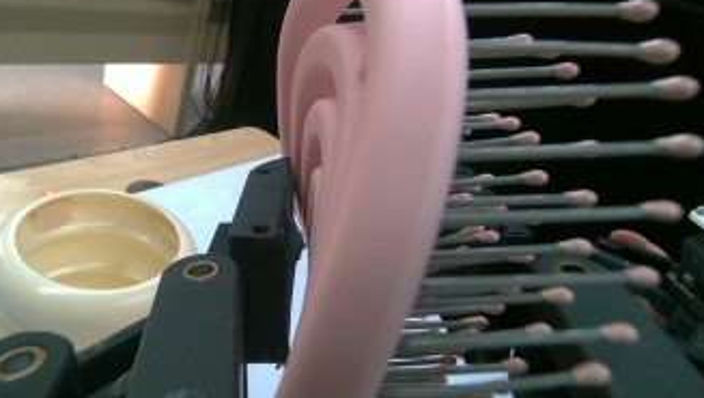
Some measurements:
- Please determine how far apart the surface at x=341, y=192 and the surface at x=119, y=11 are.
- 1.74m
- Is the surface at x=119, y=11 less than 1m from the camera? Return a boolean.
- false
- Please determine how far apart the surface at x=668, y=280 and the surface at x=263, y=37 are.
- 1.31m
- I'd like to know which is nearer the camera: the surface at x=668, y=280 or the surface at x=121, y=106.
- the surface at x=668, y=280
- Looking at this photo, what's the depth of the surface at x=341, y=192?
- 0.05m
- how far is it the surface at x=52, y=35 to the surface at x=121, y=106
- 0.65m
